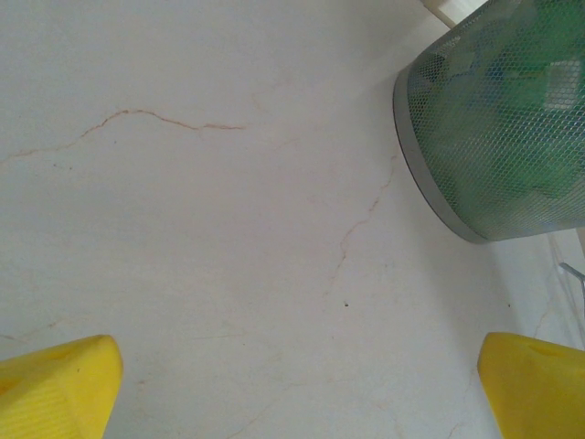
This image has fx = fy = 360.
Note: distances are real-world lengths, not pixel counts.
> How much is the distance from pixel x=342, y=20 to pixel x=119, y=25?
8 inches.
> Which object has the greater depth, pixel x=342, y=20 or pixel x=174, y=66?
Pixel x=342, y=20.
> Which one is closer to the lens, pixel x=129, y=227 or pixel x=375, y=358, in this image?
Pixel x=129, y=227.
